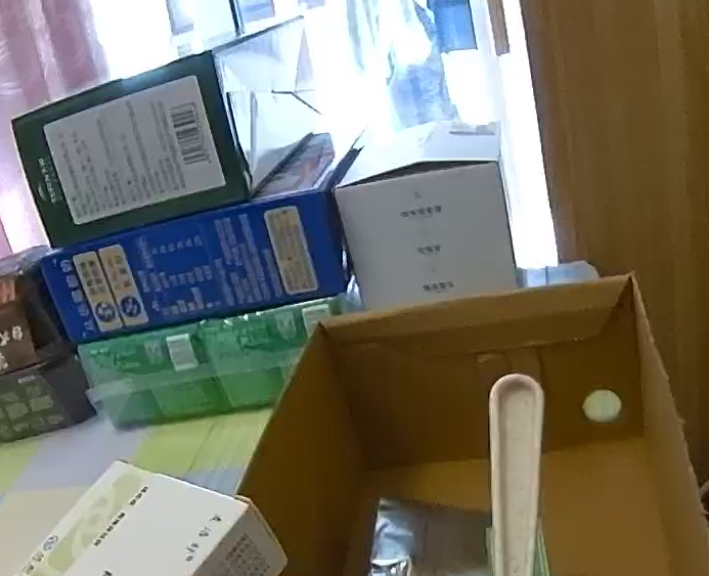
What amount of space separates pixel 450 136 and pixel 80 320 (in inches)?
14.54

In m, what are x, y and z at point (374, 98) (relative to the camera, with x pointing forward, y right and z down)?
(2.156, 0.044, -0.542)

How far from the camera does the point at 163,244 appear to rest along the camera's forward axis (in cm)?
63.4

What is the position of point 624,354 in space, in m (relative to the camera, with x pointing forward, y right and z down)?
(0.479, 0.176, 0.041)

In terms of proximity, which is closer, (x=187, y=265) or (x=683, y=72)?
(x=187, y=265)

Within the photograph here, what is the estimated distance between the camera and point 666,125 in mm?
720

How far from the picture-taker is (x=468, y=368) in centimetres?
50.4

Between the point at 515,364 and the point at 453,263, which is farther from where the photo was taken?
the point at 453,263

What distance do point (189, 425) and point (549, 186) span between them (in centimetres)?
42.2

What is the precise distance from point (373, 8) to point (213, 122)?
1.618 metres

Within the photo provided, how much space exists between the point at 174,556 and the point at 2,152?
1.769 metres

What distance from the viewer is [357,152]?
0.693 metres

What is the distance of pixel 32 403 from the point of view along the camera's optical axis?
740 millimetres

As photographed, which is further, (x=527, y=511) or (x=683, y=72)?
(x=683, y=72)

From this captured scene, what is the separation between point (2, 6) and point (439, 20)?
112.7 cm

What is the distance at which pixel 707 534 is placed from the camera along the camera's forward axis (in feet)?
0.818

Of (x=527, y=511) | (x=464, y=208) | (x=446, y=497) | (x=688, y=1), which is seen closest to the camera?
(x=527, y=511)

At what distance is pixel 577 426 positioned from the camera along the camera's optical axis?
511mm

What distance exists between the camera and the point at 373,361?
0.516 meters

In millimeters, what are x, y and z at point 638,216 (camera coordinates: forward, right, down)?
(764, 292, -81)

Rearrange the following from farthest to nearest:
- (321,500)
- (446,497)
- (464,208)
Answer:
1. (464,208)
2. (446,497)
3. (321,500)

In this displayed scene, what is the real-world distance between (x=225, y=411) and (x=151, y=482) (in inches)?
19.13

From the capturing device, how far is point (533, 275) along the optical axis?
74.2 cm
